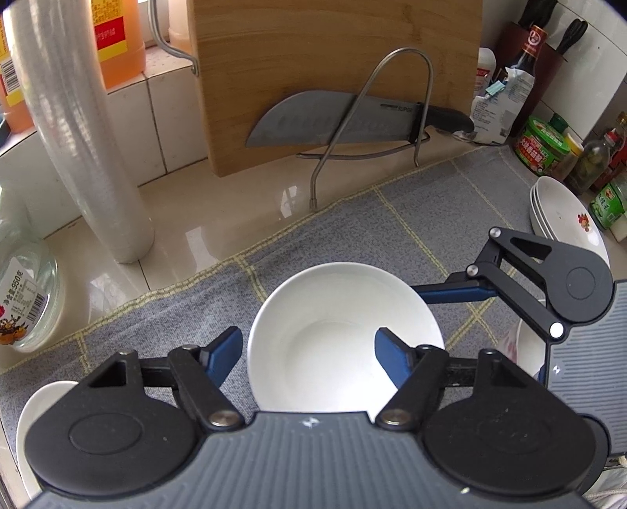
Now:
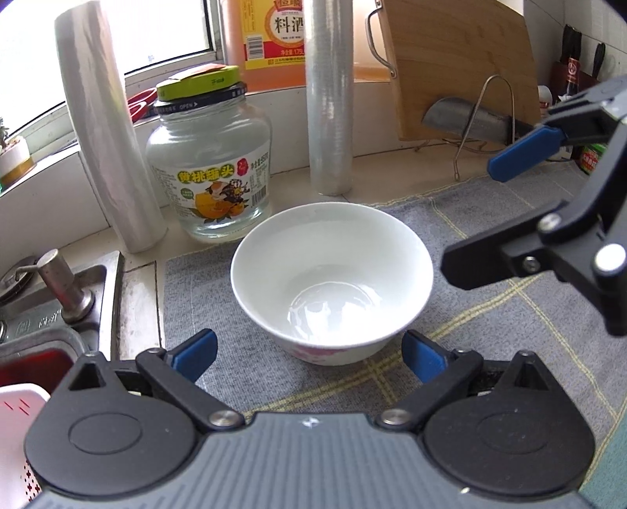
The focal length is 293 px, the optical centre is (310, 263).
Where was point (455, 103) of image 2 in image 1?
[316, 99]
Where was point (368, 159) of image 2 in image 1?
[193, 172]
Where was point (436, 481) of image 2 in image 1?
on the gripper
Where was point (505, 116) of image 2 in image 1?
[412, 105]
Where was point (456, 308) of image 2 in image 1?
hidden
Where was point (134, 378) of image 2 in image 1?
on the gripper
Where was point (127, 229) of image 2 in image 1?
out of view
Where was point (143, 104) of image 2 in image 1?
out of view
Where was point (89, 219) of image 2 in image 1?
out of view
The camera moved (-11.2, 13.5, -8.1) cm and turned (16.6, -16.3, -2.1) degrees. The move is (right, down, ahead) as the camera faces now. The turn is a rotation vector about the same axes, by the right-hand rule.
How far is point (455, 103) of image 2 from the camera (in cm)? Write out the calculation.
Match in image 1: (316, 99)
Lens distortion: too large to triangulate
Depth by eye ≈ 28.3 cm
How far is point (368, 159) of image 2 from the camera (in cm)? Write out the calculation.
Match in image 1: (193, 172)
Lens distortion: too large to triangulate
Depth by eye ≈ 38.2 cm
